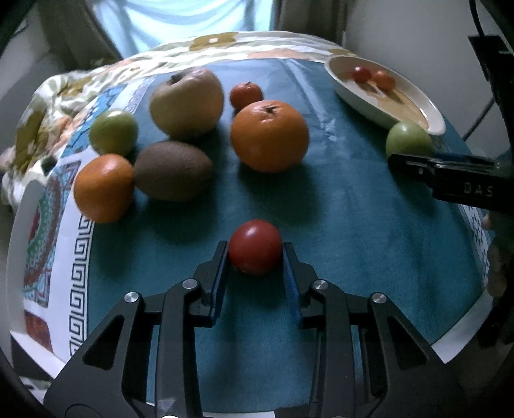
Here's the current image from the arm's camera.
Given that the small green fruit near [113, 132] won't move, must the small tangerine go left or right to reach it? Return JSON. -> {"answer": "left"}
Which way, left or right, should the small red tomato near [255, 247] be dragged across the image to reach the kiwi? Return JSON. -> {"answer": "left"}
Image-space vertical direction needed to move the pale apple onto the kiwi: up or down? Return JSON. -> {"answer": "down"}
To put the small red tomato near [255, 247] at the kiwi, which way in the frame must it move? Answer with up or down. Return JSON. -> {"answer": "up"}
